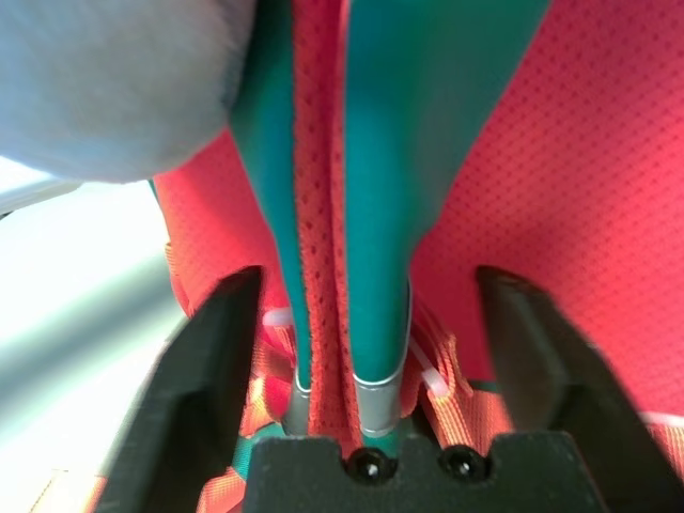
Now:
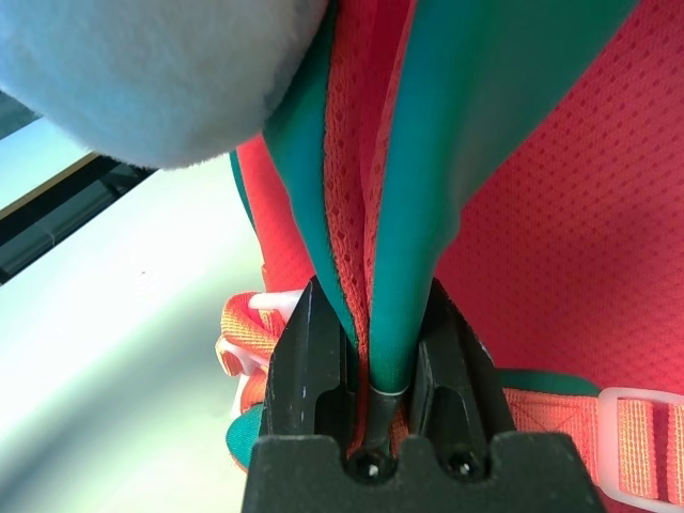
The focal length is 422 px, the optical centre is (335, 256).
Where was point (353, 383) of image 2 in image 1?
on the gripper
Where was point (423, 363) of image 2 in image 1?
on the gripper
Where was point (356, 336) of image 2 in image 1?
moved
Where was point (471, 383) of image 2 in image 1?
on the gripper
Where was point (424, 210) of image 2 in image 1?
moved
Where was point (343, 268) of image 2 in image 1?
moved
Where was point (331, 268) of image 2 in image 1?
moved
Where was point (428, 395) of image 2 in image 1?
on the gripper
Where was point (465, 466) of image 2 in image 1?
on the gripper
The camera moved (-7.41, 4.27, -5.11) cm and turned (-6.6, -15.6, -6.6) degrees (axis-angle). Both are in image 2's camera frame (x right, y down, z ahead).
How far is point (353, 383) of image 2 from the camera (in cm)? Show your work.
Match in image 1: it moves with the camera, so can't triangulate
Estimated depth ≈ 8.8 cm
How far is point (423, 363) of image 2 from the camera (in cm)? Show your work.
Match in image 1: it moves with the camera, so can't triangulate
Estimated depth ≈ 8.2 cm
